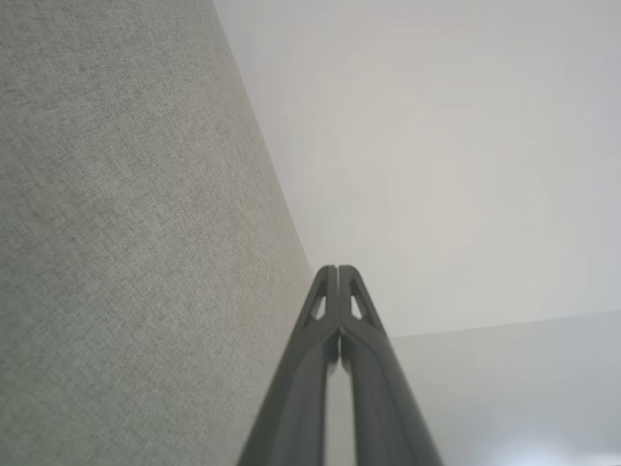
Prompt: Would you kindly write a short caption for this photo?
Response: A gripper's view of plain surfaces, with no loose objects in sight.

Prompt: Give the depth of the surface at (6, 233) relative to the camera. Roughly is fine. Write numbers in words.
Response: Five inches.

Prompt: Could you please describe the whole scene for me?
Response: Two dark grey gripper fingers reach up from the bottom of the view, with their tips close together. A woven-looking grey surface fills the left side, and smooth, pale surfaces fill the right. There is a soft bright patch in the bottom right corner, and the gripper isn't visibly holding anything.

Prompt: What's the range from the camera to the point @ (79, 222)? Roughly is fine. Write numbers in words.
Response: Six inches.

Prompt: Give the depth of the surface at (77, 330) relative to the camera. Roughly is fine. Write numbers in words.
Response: Six inches.

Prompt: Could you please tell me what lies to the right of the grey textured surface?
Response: A plain, smooth white surface lies to the right of it.

